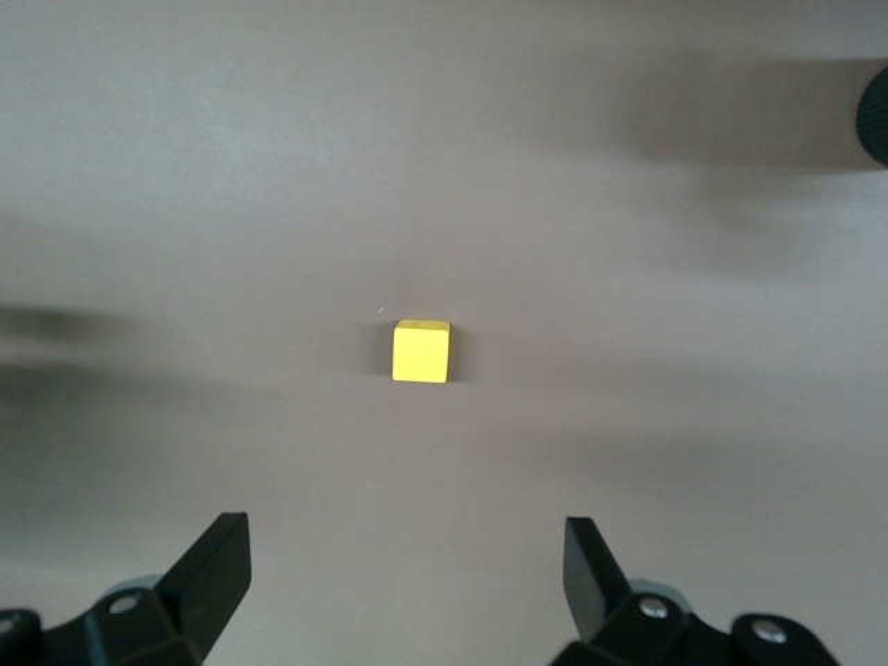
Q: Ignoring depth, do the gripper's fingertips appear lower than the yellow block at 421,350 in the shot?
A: yes
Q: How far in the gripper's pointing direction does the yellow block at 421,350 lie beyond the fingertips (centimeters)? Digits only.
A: 33
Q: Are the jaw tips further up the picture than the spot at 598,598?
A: yes
